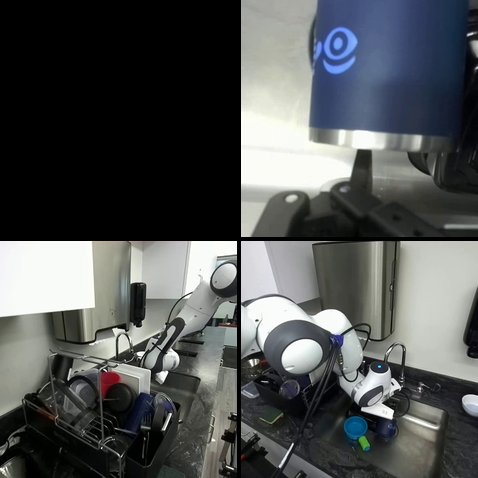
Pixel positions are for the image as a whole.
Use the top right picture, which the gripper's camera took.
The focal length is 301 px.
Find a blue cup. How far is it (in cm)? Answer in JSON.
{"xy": [390, 68], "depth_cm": 13.9}
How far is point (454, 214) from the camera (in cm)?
28.3
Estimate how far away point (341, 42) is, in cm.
14.2
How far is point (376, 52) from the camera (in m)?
0.138
